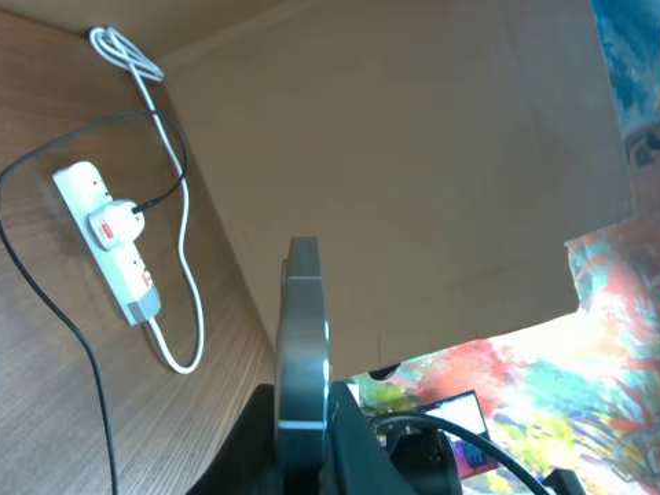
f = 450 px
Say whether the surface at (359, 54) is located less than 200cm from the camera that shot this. Yes
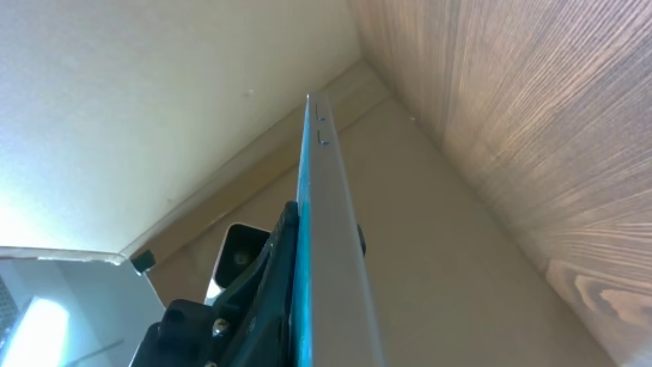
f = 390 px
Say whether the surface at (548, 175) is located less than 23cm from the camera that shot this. No
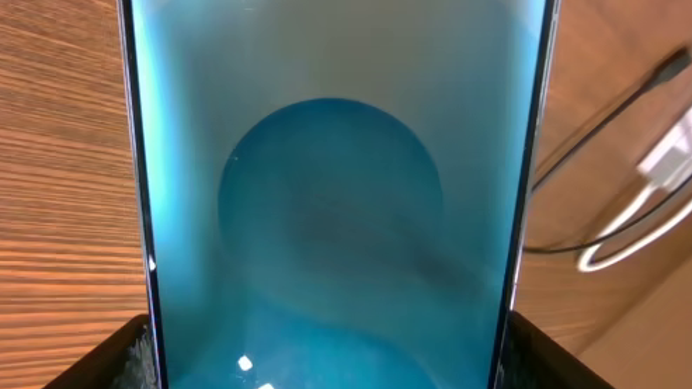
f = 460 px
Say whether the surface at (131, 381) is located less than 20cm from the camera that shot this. Yes
